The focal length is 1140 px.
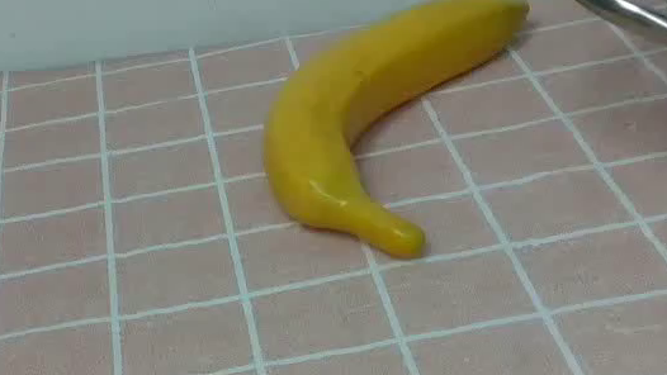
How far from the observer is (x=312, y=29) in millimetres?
589

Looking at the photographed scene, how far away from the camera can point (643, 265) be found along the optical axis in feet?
1.337

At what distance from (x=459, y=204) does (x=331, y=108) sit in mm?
64

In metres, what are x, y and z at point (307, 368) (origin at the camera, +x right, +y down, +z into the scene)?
(-0.008, 0.059, 0.370)

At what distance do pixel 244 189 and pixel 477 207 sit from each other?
93 millimetres

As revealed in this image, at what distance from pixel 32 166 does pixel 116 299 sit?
0.111 meters

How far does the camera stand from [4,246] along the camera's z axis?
0.438 metres

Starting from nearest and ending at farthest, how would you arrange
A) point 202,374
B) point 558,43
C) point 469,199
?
1. point 202,374
2. point 469,199
3. point 558,43

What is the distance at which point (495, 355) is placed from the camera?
0.372 metres

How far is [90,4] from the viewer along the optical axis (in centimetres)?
55.8

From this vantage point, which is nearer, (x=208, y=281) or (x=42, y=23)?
(x=208, y=281)

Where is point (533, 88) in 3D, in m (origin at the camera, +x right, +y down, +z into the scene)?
(0.086, -0.043, 0.519)

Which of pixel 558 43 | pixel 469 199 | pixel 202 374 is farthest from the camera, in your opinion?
pixel 558 43

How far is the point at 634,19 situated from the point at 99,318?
0.208 meters

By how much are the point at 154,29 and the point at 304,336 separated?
24.3cm

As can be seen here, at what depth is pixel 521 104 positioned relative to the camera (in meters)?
0.507

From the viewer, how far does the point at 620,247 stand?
417mm

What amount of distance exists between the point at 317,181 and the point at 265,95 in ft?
0.365

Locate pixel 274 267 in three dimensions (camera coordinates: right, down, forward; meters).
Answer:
(-0.021, 0.029, 0.418)

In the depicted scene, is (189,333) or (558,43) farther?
(558,43)

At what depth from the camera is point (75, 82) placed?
55.5cm

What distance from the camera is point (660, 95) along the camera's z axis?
0.506 meters
